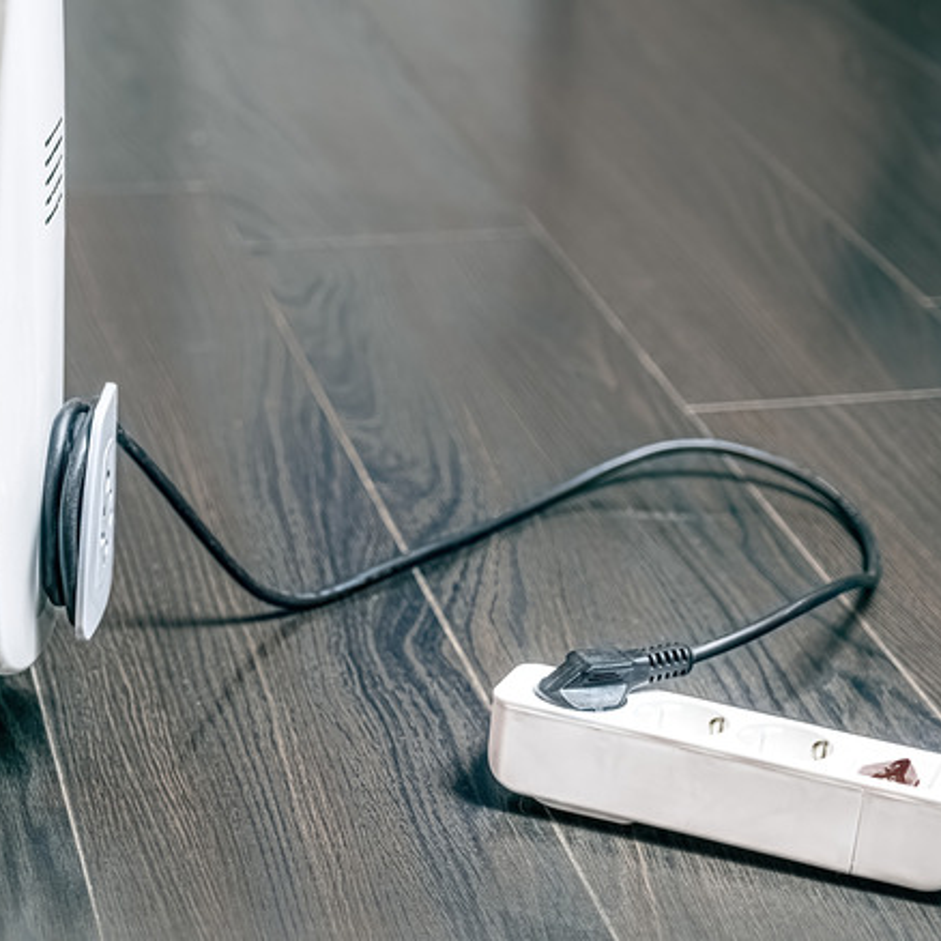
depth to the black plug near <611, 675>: 1.5 meters
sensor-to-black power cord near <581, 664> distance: 1.5 meters
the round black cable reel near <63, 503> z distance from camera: 1.5 meters
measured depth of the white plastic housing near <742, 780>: 1.5 meters
